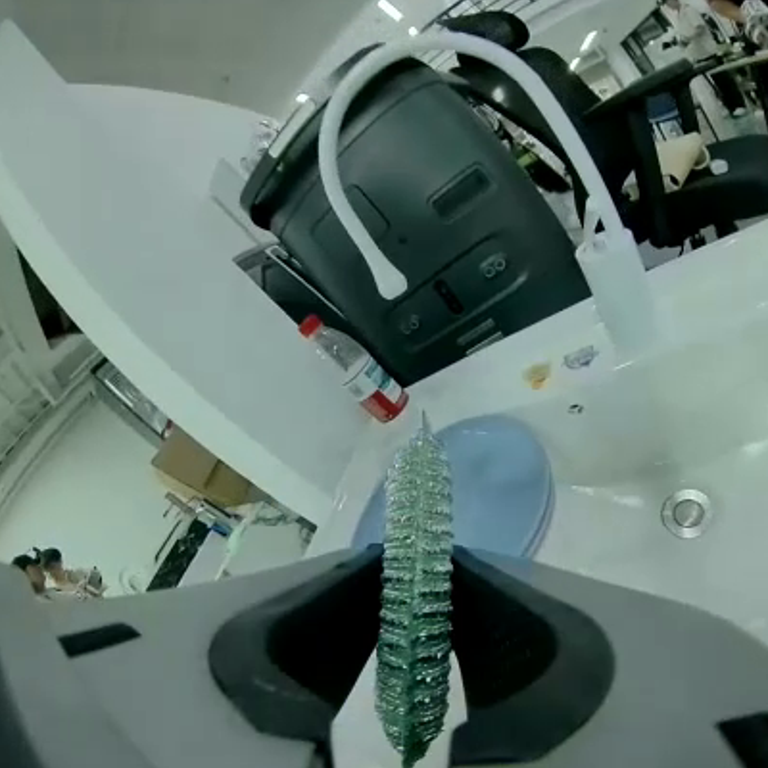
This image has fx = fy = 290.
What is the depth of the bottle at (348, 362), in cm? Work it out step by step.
Real size ≈ 19.0 cm
Edge pixels: (307, 319), (397, 413)
Apparent size = √((397 − 307)² + (413 − 319)²) = 130 px
Depth = focal length × real size / apparent size = 290 × 19.0 / 130 = 42.4 cm
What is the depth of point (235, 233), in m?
1.591
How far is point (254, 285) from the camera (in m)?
0.496
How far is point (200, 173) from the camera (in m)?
1.359
